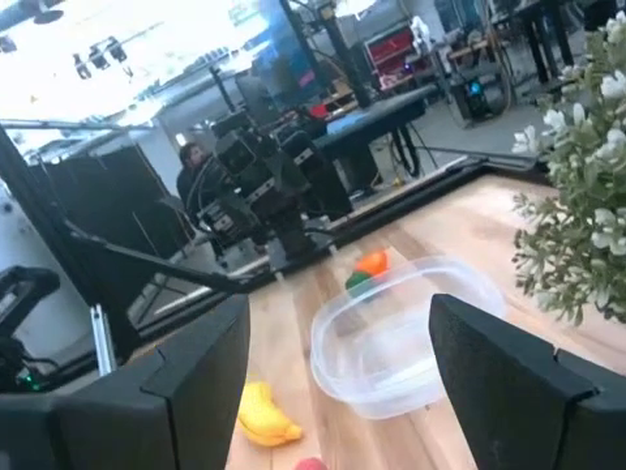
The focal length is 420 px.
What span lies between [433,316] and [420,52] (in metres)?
5.195

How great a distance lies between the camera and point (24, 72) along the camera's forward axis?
379.6 cm

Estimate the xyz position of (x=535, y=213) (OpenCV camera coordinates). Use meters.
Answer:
(0.121, -0.012, 0.234)

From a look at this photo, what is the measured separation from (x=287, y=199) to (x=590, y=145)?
0.443 metres

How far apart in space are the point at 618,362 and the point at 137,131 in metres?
4.642

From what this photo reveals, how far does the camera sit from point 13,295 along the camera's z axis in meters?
0.766

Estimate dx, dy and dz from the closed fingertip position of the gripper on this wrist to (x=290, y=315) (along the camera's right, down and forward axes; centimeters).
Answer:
(-4.1, 9.6, 49.9)

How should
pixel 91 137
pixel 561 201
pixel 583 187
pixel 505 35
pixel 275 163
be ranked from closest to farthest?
pixel 583 187 → pixel 561 201 → pixel 275 163 → pixel 91 137 → pixel 505 35

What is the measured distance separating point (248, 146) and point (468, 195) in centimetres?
37.9

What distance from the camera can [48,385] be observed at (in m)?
0.767

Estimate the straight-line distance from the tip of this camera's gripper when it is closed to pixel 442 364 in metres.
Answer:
0.027

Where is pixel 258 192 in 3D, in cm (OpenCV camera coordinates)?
(-7.6, -5.9, 58.8)

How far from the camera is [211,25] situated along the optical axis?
162.47 inches

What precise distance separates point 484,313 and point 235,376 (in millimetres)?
55

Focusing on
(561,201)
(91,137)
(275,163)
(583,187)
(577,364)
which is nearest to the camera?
(577,364)

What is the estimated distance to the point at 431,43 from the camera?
15.470 ft

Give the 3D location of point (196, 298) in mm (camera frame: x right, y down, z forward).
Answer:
(-227, 123, 817)

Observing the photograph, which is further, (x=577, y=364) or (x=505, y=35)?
(x=505, y=35)

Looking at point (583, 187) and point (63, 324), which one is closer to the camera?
point (583, 187)

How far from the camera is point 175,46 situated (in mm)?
4144

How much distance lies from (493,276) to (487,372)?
16.61 inches

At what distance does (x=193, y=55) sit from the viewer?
4.192 m

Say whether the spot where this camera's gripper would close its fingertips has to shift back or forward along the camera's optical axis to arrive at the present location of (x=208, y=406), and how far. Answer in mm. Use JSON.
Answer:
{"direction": "back", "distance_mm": 37}

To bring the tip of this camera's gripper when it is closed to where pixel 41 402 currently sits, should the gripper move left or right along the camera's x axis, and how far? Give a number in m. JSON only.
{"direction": "left", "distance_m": 0.030}

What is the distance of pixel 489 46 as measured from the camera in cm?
469.1

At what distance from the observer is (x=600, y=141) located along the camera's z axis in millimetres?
194

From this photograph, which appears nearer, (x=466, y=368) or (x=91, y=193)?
(x=466, y=368)
